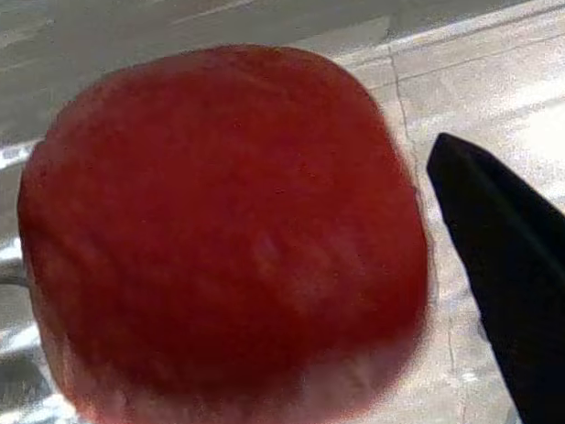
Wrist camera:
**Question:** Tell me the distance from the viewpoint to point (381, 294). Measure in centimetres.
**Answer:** 9

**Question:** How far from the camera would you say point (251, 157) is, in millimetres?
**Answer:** 83

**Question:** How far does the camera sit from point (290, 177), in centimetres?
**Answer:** 8

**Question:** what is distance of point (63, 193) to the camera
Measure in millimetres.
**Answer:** 83

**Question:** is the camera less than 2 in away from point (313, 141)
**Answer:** nope

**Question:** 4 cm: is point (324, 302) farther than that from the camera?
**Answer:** yep

